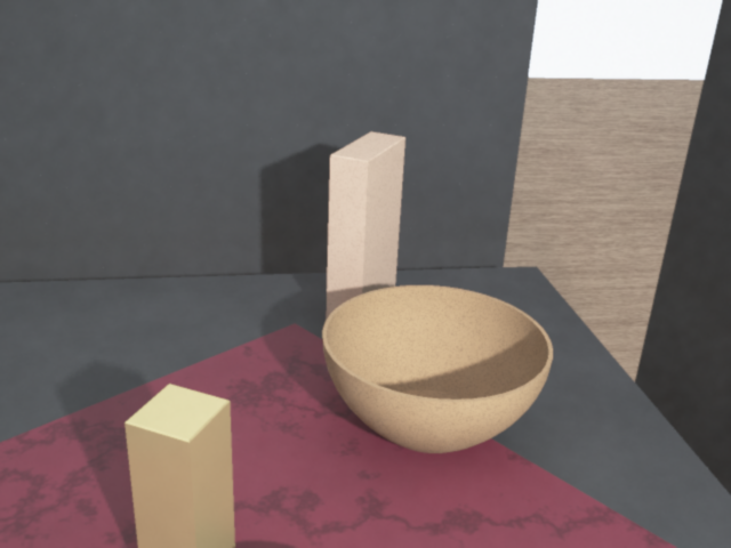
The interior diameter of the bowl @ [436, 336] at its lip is 15.5 cm.
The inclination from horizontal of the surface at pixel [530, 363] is 69°.
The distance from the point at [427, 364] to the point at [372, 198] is 14.6 cm.
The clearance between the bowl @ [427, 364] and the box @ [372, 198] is 5.7 cm.
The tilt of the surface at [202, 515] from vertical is 0°.
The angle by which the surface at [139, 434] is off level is 90°.
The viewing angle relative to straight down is 65°.
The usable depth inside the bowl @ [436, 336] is 7.1 cm.
